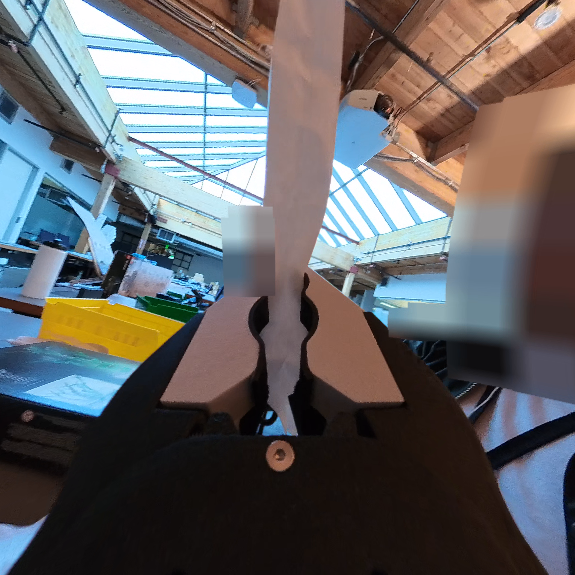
> What's the depth to the surface at (230, 404)? Answer in cm. Format: JSON
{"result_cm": 7}
> For my depth test, please say which of the surface at (447, 64) and the surface at (13, 132) is the farther object. Format: JSON
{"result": "surface at (13, 132)"}
> What's the distance to the surface at (36, 308) from the camera position? Answer in cm. Format: JSON
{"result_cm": 77}
> What is the true 3D distance from the surface at (36, 61) to the surface at (36, 308)? Answer in cm. Format: JSON
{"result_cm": 475}
> checking depth order, the surface at (440, 131) or the surface at (113, 36) nearer the camera? Format: JSON
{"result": "surface at (440, 131)"}
> Depth to the surface at (36, 61), please. Answer in cm. Format: JSON
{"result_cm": 325}
> Straight-line distance, the surface at (113, 36) to the surface at (440, 131)? Answer in cm. Format: JSON
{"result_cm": 490}
